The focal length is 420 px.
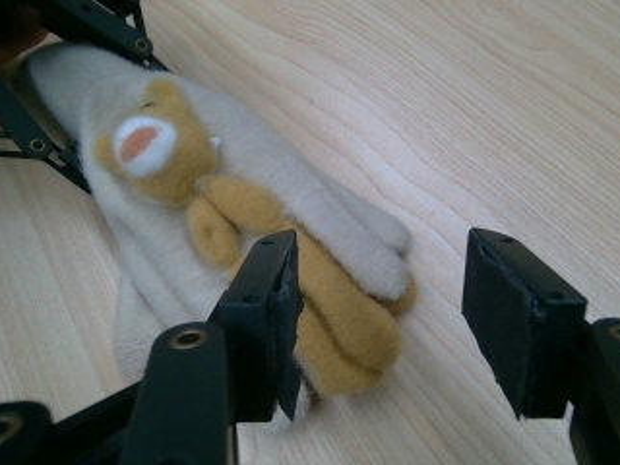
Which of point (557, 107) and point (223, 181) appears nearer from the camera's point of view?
point (223, 181)

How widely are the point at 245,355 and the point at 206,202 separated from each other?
10.3cm

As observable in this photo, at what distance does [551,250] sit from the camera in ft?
0.566

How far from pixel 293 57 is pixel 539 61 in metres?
0.137

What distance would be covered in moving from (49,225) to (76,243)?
0.066ft

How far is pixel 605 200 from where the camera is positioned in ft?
0.584

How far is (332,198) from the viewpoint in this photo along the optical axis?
0.170 metres

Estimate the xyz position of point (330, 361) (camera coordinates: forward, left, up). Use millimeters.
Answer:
(148, -7, -45)

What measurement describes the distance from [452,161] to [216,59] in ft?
0.499

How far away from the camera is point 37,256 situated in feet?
0.695

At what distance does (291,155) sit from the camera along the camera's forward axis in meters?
0.175

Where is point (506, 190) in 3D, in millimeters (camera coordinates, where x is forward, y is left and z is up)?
(188, -91, 19)

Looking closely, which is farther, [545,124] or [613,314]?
[545,124]

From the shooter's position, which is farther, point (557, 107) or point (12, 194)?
point (12, 194)

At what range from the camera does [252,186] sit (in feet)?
0.541

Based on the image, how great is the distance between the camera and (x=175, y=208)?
0.169 meters

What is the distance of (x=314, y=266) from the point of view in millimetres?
158

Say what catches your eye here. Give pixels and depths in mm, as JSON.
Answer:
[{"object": "glove", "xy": [227, 194], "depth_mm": 163}]
